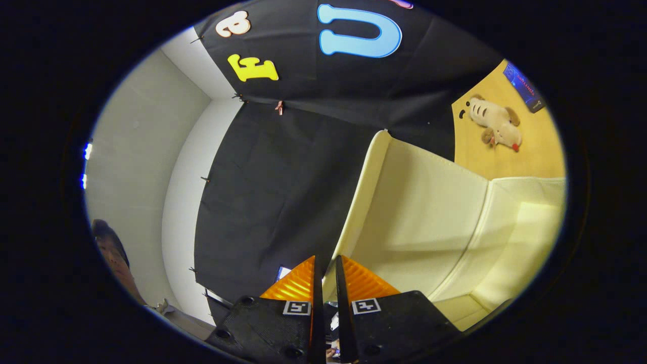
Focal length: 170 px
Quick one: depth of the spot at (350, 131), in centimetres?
~94.8 centimetres

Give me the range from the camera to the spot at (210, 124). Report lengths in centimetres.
~142.6 centimetres

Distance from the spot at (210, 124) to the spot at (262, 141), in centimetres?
~105.3 centimetres

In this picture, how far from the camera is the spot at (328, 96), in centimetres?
~84.2 centimetres

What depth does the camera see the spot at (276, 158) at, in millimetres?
~1048 millimetres

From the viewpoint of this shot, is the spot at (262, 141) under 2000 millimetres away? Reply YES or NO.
YES

